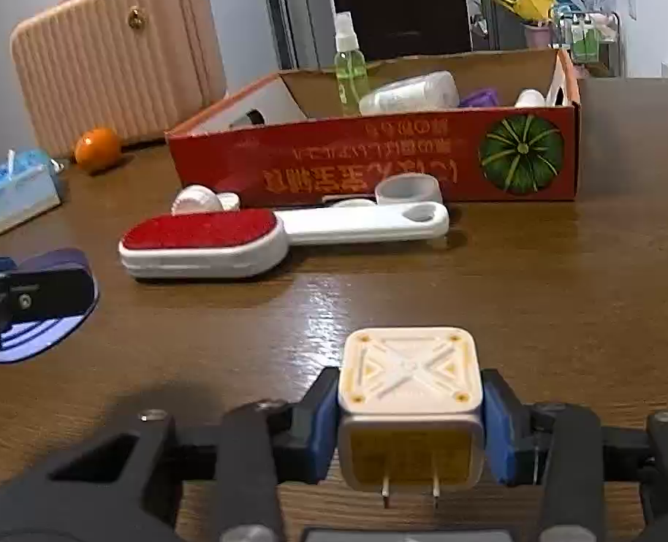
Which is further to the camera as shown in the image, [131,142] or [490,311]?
[131,142]

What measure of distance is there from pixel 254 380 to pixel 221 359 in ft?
0.10

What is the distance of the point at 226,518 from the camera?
6.8 centimetres

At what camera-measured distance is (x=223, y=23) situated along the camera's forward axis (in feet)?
9.37

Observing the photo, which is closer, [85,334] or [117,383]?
[117,383]

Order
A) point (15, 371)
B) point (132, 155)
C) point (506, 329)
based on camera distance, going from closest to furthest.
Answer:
point (506, 329), point (15, 371), point (132, 155)

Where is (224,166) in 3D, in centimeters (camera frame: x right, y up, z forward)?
(-9.1, 8.5, 43.5)

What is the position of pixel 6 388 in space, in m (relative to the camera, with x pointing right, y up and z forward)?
(-0.215, -0.076, 0.301)

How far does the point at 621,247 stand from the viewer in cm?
29.5

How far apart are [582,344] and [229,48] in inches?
121.60

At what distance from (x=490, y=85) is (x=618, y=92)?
181 millimetres

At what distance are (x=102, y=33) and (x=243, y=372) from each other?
587 millimetres

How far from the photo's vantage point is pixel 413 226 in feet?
1.07

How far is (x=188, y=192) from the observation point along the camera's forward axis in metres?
0.41

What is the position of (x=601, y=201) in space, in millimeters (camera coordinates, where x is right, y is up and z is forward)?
(187, 48, 348)

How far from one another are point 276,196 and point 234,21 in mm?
2956

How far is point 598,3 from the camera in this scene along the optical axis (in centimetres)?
207.8

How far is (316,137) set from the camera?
1.285 ft

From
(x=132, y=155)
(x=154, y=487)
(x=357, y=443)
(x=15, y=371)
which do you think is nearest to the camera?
(x=154, y=487)

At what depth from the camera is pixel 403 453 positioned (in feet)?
0.44

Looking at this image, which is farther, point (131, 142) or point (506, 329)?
point (131, 142)

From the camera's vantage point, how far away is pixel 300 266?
1.164ft

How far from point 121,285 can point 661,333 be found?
1.159ft
